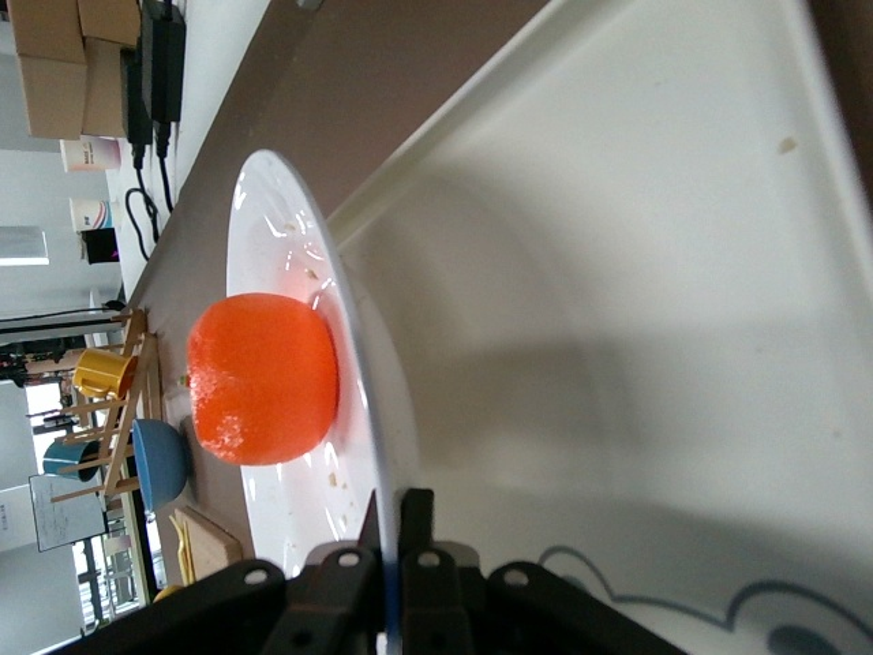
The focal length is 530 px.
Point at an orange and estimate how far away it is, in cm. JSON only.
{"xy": [262, 358], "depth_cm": 18.9}
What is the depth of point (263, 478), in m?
0.264
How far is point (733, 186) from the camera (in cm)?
11.5
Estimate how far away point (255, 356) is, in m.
0.189
